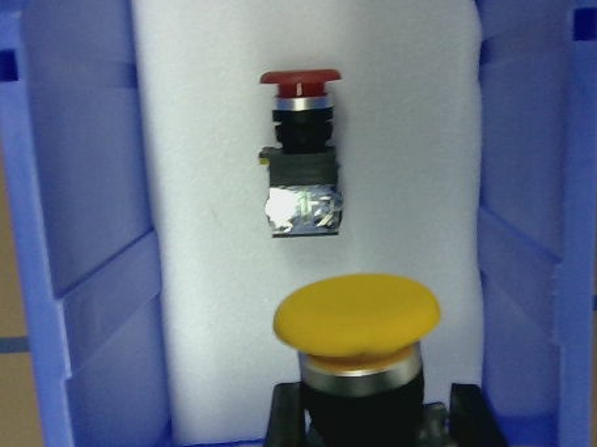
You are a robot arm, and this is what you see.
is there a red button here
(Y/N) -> Y
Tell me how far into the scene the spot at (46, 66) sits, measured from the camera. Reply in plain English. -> Maybe 22.1 cm.
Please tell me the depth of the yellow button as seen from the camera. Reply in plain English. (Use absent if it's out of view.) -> Approximately 14.1 cm.
